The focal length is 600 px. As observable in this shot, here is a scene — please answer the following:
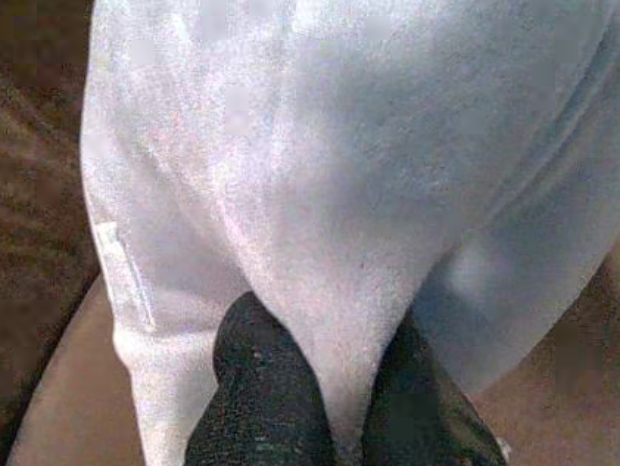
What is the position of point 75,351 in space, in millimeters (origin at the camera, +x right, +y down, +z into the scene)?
(-208, 105, 517)

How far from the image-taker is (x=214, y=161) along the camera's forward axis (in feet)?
0.247

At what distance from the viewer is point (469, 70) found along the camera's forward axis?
0.065 metres

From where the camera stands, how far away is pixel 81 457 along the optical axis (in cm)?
48.2

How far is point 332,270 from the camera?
6.7cm

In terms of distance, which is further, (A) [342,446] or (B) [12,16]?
(B) [12,16]

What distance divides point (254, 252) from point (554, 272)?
0.059 metres

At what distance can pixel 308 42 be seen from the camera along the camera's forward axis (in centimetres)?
6.6

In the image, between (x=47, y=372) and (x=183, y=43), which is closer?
(x=183, y=43)

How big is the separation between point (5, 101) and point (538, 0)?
440 mm

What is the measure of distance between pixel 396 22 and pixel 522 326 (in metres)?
0.067

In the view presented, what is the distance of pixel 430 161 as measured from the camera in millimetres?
66

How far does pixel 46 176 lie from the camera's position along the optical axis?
1.534ft

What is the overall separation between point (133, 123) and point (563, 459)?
356 mm

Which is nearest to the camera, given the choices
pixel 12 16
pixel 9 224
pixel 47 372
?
pixel 12 16

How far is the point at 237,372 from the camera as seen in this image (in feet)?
0.216

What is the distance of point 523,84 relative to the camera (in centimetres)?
6.8

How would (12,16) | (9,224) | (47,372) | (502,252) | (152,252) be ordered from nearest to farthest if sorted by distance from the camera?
(502,252)
(152,252)
(12,16)
(9,224)
(47,372)

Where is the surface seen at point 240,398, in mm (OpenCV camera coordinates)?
(-7, 18, 63)

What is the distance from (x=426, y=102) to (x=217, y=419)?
0.132ft

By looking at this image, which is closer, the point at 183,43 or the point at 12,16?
the point at 183,43

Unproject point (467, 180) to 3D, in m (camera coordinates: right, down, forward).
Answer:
(0.018, -0.006, 0.069)
